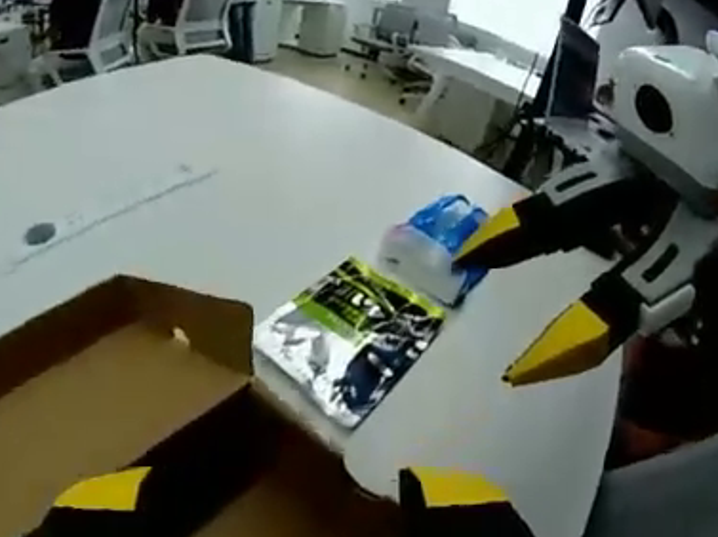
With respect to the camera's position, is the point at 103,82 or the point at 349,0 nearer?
the point at 103,82

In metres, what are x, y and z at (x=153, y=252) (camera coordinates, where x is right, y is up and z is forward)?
(-0.203, 0.019, 0.364)

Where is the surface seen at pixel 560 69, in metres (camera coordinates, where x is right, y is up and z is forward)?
(0.437, 0.410, 0.689)

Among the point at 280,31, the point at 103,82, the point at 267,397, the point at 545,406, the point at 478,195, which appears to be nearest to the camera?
the point at 267,397

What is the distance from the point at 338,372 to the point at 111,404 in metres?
0.179

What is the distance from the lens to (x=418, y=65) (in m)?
3.604

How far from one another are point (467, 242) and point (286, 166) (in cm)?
38.9

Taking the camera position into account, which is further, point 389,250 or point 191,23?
point 191,23

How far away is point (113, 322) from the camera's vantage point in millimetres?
266

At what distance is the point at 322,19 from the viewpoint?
410.6 cm

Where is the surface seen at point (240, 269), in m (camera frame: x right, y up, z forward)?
(-0.113, 0.000, 0.377)

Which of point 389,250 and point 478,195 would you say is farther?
point 478,195

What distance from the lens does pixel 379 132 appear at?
73.5 centimetres

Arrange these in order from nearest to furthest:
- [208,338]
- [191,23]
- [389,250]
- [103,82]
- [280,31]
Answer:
[208,338] → [389,250] → [103,82] → [191,23] → [280,31]

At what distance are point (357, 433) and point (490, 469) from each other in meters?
0.117

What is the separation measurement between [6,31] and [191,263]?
2.912 metres

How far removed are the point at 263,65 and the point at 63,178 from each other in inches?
149.97

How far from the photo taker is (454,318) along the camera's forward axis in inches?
15.76

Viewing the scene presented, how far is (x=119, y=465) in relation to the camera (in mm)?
141

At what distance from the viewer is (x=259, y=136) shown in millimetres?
610

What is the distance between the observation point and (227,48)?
2704mm

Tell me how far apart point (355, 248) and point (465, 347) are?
16.1 cm

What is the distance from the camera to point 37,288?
0.289m
